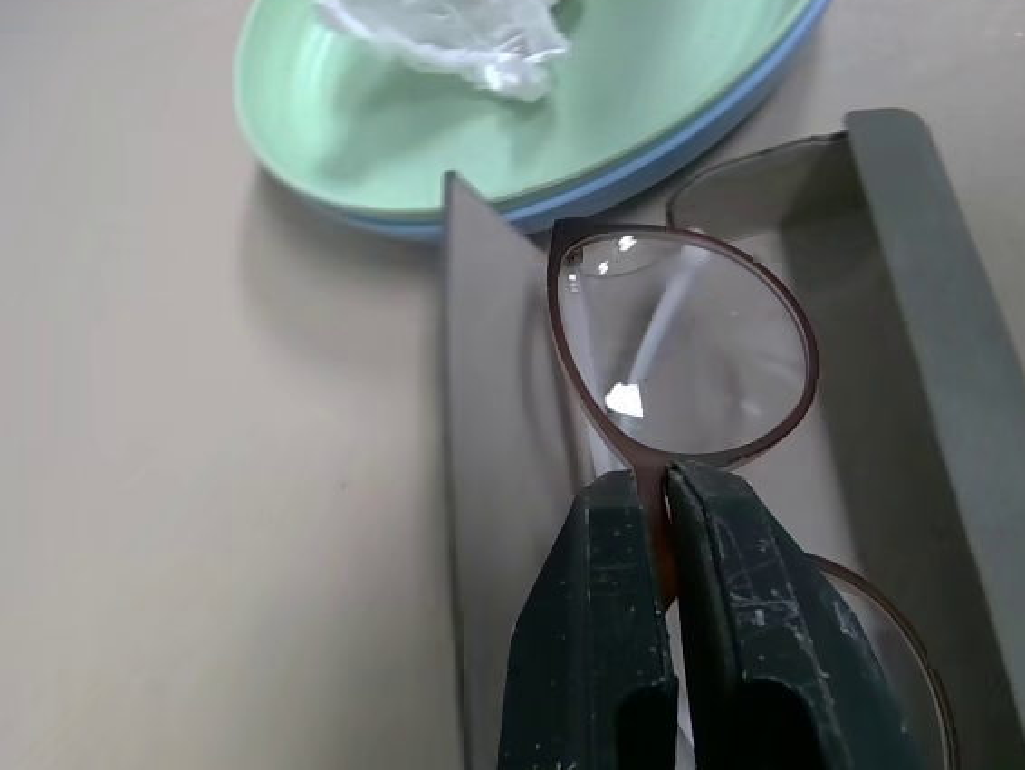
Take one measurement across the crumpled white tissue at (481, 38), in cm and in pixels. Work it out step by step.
True size ≈ 6.4 cm
Endpoints: (355, 38), (565, 38)
Size in the image = 565 − 355 = 210 px
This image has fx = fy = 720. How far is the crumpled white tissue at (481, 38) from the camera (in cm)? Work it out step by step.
Distance from the camera = focal length × true size ÷ size in the image = 720 × 6.4 ÷ 210 = 21.9 cm
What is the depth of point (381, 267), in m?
0.221
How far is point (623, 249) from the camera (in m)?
0.135
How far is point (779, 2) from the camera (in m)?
0.187
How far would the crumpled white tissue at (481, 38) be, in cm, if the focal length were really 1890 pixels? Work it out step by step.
Distance from the camera = focal length × true size ÷ size in the image = 1890 × 6.4 ÷ 210 = 57.6 cm
